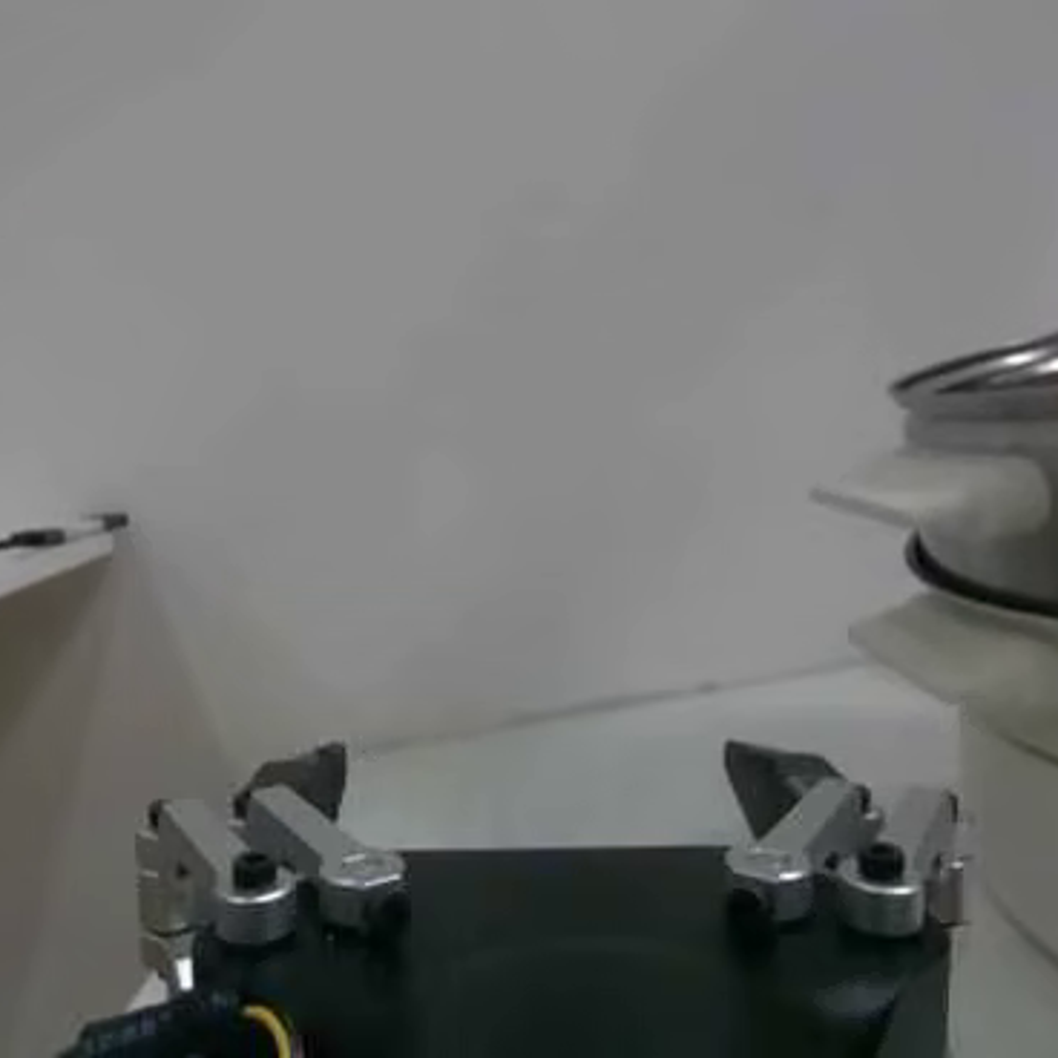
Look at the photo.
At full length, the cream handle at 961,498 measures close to 0.08 m.
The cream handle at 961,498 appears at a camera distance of 0.29 m.
